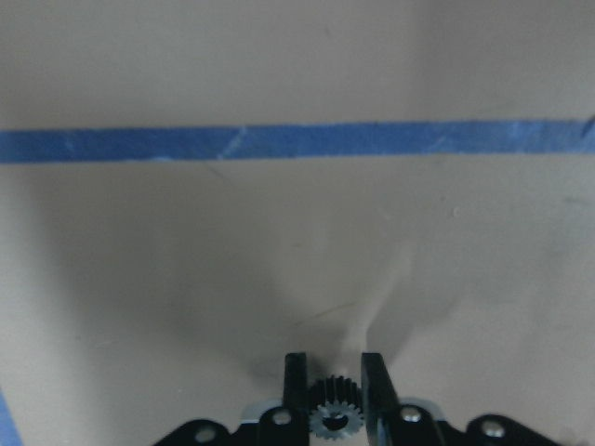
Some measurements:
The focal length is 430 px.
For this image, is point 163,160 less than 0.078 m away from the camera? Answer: no
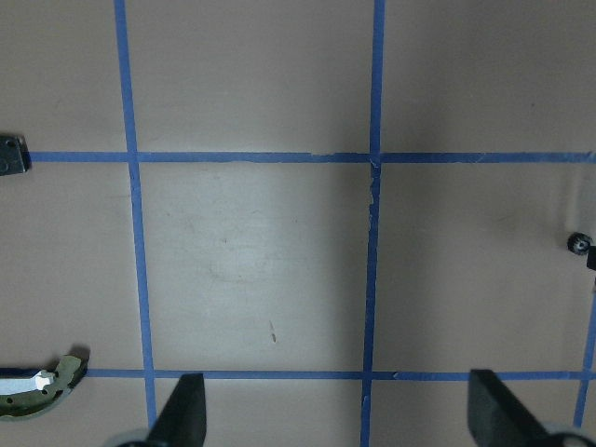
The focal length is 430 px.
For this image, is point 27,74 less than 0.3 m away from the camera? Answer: no
